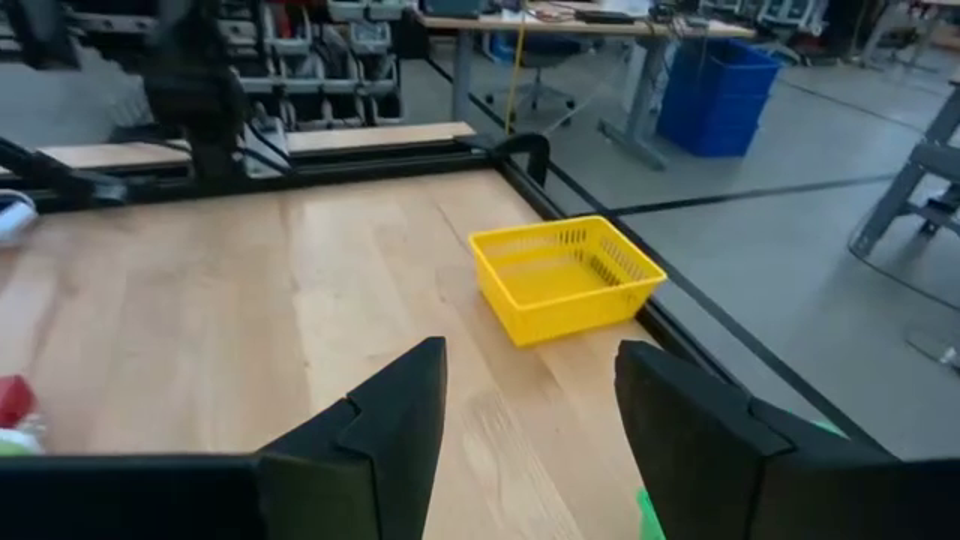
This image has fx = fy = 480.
Question: gripper pushed 10 cm where it points... still short of the red plug block at (18, 399)? Write 1 for yes and 0 for no.
Answer: 1

Question: Give the up/down error between the gripper's forward axis and the red plug block at (18, 399), measured in the wrist camera view.
Answer: Go 13.4 cm down.

Question: Is the red plug block at (18, 399) to your left, gripper-wise? Write 1 for yes and 0 for no.
Answer: 1

